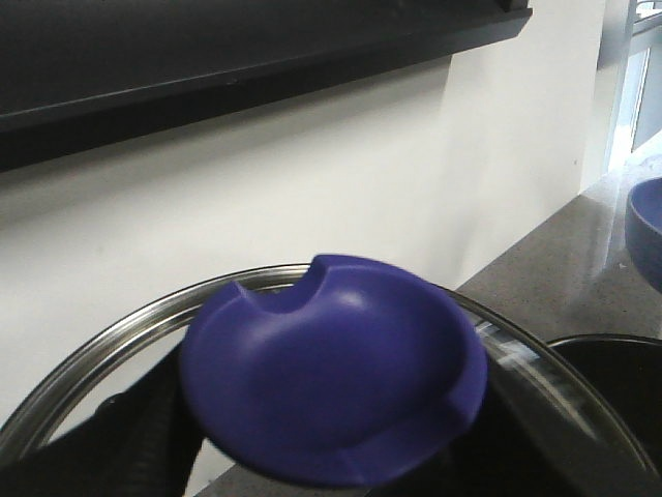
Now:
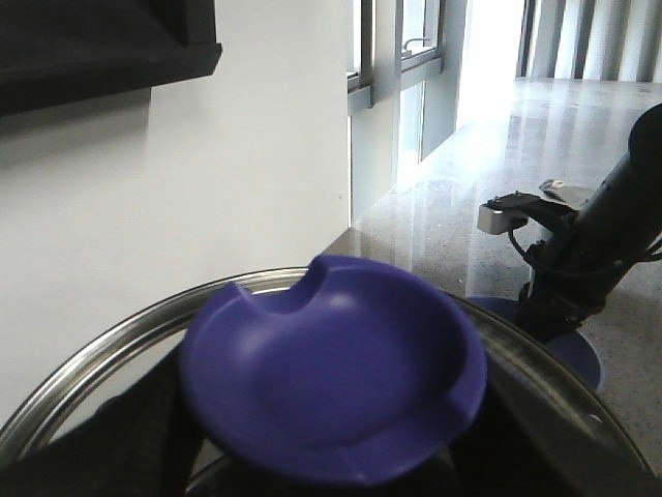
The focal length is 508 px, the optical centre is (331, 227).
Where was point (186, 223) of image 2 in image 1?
[457, 170]
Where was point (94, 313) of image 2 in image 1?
[392, 234]
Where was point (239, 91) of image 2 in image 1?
[512, 54]
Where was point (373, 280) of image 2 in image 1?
moved
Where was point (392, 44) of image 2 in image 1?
[625, 4]
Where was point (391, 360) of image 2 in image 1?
moved
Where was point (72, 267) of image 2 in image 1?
[386, 195]
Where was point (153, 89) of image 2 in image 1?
[455, 51]
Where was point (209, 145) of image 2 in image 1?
[483, 103]
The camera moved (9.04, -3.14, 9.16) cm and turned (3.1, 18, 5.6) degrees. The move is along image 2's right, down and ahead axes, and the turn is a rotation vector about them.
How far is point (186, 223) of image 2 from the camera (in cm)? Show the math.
Same point in image 1: (457, 170)
Lens distortion: small
Without the rotation = (457, 170) rotated by (-3.1, -18, -5.6) degrees = (290, 195)
Parallax in x = 290 − 186 = 104 px
Pixels from centre = 290 − 331 = -41 px
Depth = (focal length × move right − pixels from centre × move ahead) / parallax = (508 × 9.04 − (-41) × 9.16) / 104 = (4592.32 − (-375.56)) / 104 = 4967.88 / 104 = 47.8 cm
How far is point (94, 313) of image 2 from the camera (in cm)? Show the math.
Same point in image 1: (392, 234)
Lens distortion: small
Without the rotation = (392, 234) rotated by (-3.1, -18, -5.6) degrees = (233, 264)
Parallax in x = 233 − 94 = 139 px
Pixels from centre = 233 − 331 = -98 px
Depth = (focal length × move right − pixels from centre × move ahead) / parallax = (508 × 9.04 − (-98) × 9.16) / 139 = (4592.32 − (-897.68)) / 139 = 5490 / 139 = 39.5 cm
